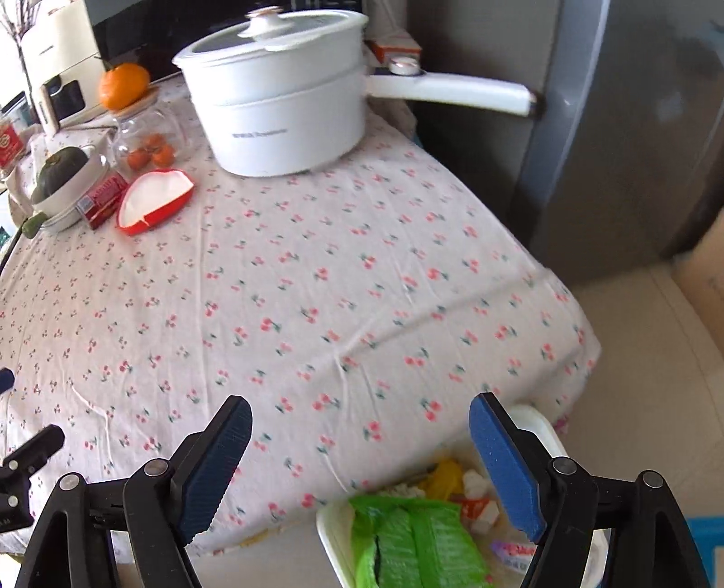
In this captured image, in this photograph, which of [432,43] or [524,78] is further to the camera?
[432,43]

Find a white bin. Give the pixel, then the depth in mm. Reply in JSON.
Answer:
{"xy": [536, 421], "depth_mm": 253}

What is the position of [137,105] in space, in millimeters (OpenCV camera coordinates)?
(-334, -295, 291)

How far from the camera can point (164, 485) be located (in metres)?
0.056

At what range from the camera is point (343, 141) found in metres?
0.337

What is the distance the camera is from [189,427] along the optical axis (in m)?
0.220

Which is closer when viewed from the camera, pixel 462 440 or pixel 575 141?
pixel 462 440

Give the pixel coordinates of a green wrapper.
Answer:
(421, 538)

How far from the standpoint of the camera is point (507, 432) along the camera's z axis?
0.269 feet

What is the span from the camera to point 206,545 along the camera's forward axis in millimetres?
174

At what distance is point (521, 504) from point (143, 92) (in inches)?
22.70

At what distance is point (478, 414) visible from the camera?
103 millimetres

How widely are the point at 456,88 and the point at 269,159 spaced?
0.243 meters

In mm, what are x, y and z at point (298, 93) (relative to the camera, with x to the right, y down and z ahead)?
(-67, -221, 263)

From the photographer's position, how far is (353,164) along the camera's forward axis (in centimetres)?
36.9

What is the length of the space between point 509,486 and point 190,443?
9.5 cm

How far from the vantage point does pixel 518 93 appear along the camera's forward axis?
27.1 centimetres

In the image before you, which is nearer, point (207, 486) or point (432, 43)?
point (207, 486)

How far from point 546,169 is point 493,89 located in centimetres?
14.6
